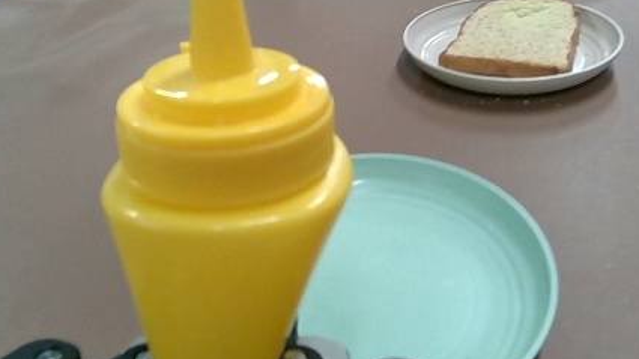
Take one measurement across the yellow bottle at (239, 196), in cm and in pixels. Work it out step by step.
Real size ~ 3.5 cm
Opposite edges: (121, 154), (329, 229)
Size in pixels = sqrt((329 - 121)**2 + (229 - 154)**2) = 221 px
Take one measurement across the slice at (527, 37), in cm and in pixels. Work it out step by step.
Real size ~ 10.8 cm
Opposite edges: (457, 37), (578, 37)
Size in pixels = 578 - 457 = 121 px
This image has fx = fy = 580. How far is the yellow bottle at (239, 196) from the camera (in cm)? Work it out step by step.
Depth = focal length * real size / size in pixels = 580 * 3.5 / 221 = 9.2 cm
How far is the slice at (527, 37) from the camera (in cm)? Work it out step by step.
Depth = focal length * real size / size in pixels = 580 * 10.8 / 121 = 51.8 cm
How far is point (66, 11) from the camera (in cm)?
85.4
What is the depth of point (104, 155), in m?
0.49
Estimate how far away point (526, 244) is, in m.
0.32
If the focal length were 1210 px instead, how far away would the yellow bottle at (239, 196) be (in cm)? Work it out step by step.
Depth = focal length * real size / size in pixels = 1210 * 3.5 / 221 = 19.2 cm
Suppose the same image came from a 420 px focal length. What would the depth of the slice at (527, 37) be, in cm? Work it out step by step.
Depth = focal length * real size / size in pixels = 420 * 10.8 / 121 = 37.5 cm
